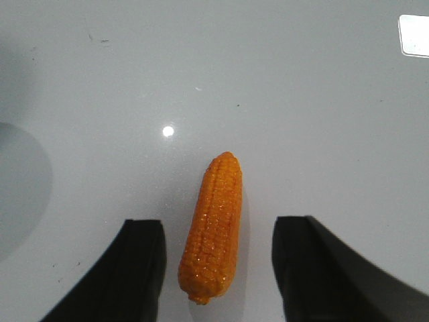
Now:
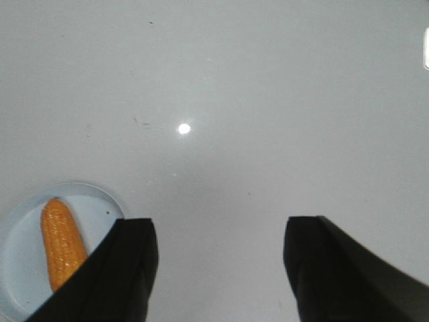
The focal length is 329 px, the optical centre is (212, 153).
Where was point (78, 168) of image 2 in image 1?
[23, 92]
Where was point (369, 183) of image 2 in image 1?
[380, 81]
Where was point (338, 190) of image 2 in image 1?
[345, 91]
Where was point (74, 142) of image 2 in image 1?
[18, 65]
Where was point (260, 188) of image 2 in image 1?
[250, 96]
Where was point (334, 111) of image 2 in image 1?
[330, 12]
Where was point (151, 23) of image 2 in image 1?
out of view
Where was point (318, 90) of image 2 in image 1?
out of view
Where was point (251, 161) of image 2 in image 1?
[237, 69]
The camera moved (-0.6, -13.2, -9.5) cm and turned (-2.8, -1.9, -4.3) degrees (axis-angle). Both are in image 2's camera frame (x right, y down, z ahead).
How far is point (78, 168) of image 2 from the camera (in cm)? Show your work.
Same point in image 1: (23, 92)
Lens distortion: small
Corrected for the turn = (23, 92) rotated by (2.8, 1.9, 4.3) degrees = (41, 63)
Parallax in y = 63 - 168 = -105 px
Pixels from centre = 63 - 153 = -90 px
Depth = (focal length · move down - pixels from centre · move ahead) / parallax = (329 · (-13.2) - (-90) · (-9.5)) / (-105) = (-4342.8 - 855) / (-105) = -5197.8 / (-105) = 49.5 cm
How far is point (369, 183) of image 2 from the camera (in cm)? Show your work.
Same point in image 1: (380, 81)
Lens distortion: small
Corrected for the turn = (380, 81) rotated by (2.8, 1.9, 4.3) degrees = (402, 76)
Parallax in y = 76 - 183 = -107 px
Pixels from centre = 76 - 153 = -77 px
Depth = (focal length · move down - pixels from centre · move ahead) / parallax = (329 · (-13.2) - (-77) · (-9.5)) / (-107) = (-4342.8 - 731.5) / (-107) = -5074.3 / (-107) = 47.4 cm
